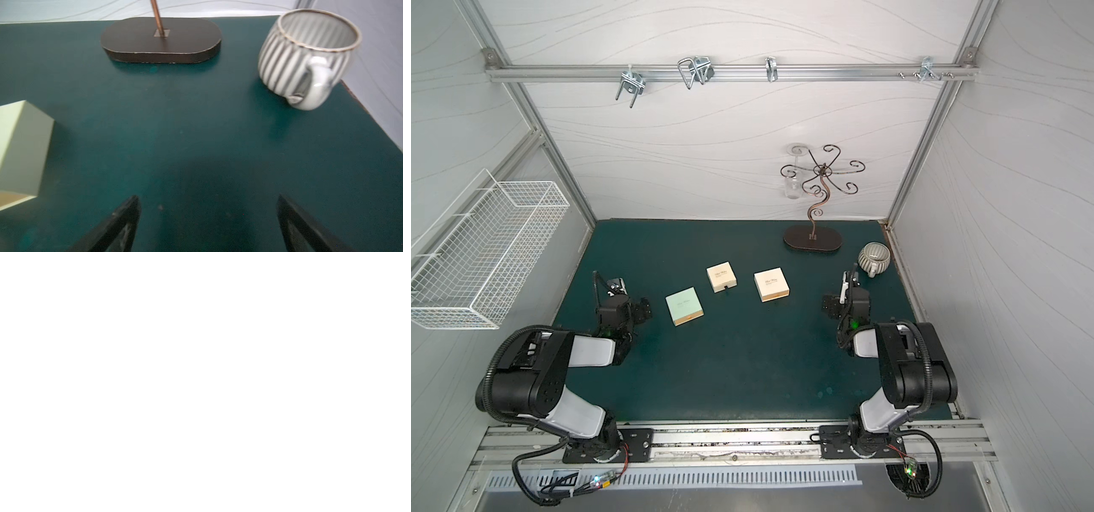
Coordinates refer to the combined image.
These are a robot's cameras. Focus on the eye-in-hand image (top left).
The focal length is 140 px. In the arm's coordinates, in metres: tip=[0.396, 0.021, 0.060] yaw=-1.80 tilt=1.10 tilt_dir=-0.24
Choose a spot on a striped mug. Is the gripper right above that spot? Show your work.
Striped mug: at (305, 59)
Where the gripper would land: (203, 214)
Gap right in the image: about 0.111 m
Gap up in the image: about 0.130 m
Image right, in the arm's axes = (cos(yaw), sin(yaw)) = (cos(-1.80), sin(-1.80)) = (-0.227, -0.974)
Image up, in the arm's axes = (-sin(yaw), cos(yaw)) = (0.974, -0.227)
Move = gap right * image right + gap up * image up = 0.111 * (-0.227, -0.974) + 0.130 * (0.974, -0.227) = (0.101, -0.138) m
Target = tip + move = (0.396, 0.021) + (0.101, -0.138) = (0.497, -0.117) m
Distance to move = sqrt(0.101^2 + (-0.138)^2) = 0.171 m
Lined up (within 0.02 m)? 0.171 >= 0.02, so no
